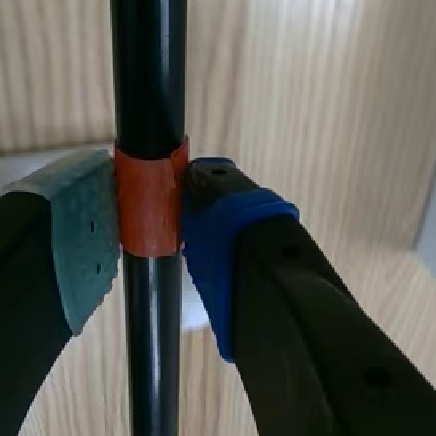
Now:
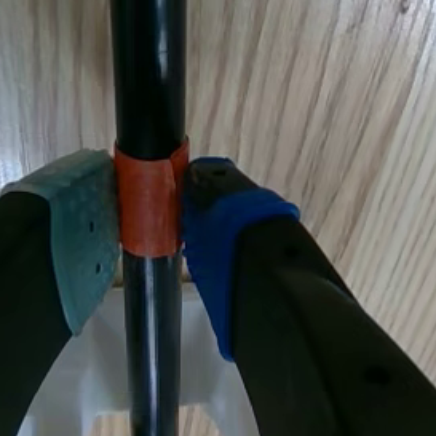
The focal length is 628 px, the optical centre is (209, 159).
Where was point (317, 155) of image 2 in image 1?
[190, 19]
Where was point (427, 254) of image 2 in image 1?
[303, 109]
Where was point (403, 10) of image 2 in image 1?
out of view
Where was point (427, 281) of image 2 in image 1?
[310, 137]
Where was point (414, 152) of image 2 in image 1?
[269, 11]
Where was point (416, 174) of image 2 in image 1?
[275, 32]
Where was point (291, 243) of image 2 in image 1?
on the gripper
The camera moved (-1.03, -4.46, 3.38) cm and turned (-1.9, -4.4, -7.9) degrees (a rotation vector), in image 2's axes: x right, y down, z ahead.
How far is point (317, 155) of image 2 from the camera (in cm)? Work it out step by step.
Match in image 1: (190, 19)
Lens distortion: small
Without the rotation = (190, 19) rotated by (1.9, 4.4, 7.9) degrees = (259, -1)
Shift in y = -1 − 155 = -156 px
Pixels from centre = -1 − 159 = -160 px
Depth = (focal length × move down − pixels from centre × move ahead) ÷ shift = (628 × (-4.46) − (-160) × 3.38) ÷ (-156) = (-2800.88 − (-540.8)) ÷ (-156) = -2260.08 ÷ (-156) = 14.5 cm
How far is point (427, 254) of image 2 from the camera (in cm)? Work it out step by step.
Match in image 1: (303, 109)
Lens distortion: small
Without the rotation = (303, 109) rotated by (1.9, 4.4, 7.9) degrees = (361, 104)
Shift in y = 104 − 254 = -150 px
Pixels from centre = 104 − 159 = -55 px
Depth = (focal length × move down − pixels from centre × move ahead) ÷ shift = (628 × (-4.46) − (-55) × 3.38) ÷ (-150) = (-2800.88 − (-185.9)) ÷ (-150) = -2614.98 ÷ (-150) = 17.4 cm
